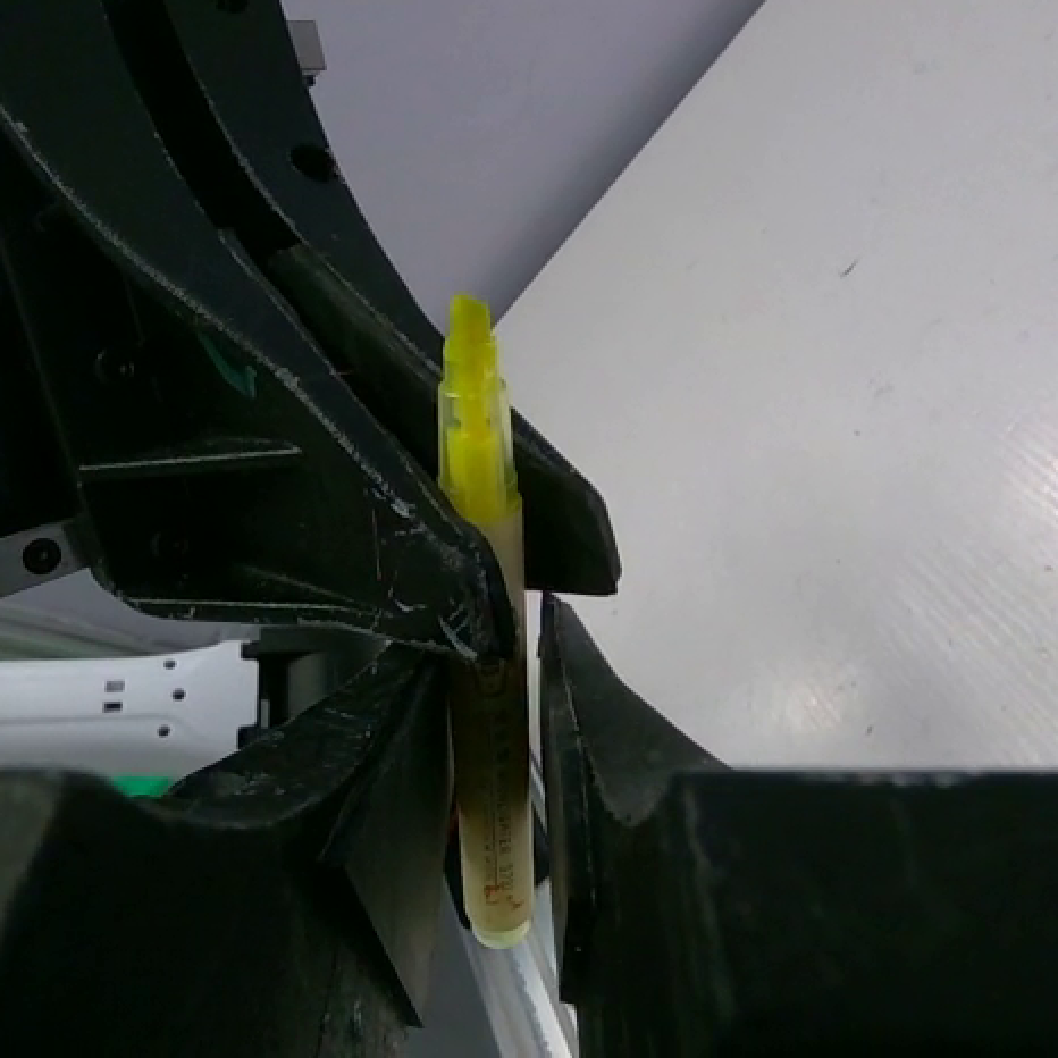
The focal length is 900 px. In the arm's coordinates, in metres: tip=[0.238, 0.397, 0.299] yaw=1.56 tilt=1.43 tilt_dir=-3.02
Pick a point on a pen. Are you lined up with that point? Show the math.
Pen: at (475, 427)
Going straight down, the gripper lands at: (499, 619)
Error right in the image ≈ 0.033 m (measured parallel to the ground, though from here the point appears left of the landing spot)
Error up in the image ≈ 0.005 m
Image right, in the arm's axes = (cos(yaw), sin(yaw)) = (cos(1.56), sin(1.56)) = (0.011, 1.000)
Image up, in the arm's axes = (-sin(yaw), cos(yaw)) = (-1.000, 0.011)
Move = error right · image right + error up · image up = 0.033 · (0.011, 1.000) + 0.005 · (-1.000, 0.011) = (-0.005, 0.033) m
New position = tip + move = (0.238, 0.397) + (-0.005, 0.033) = (0.233, 0.430) m
Distance to move = √((-0.005)² + 0.033²) = 0.033 m
Lined up (within 0.02 m)? 0.033 ≥ 0.02, so no
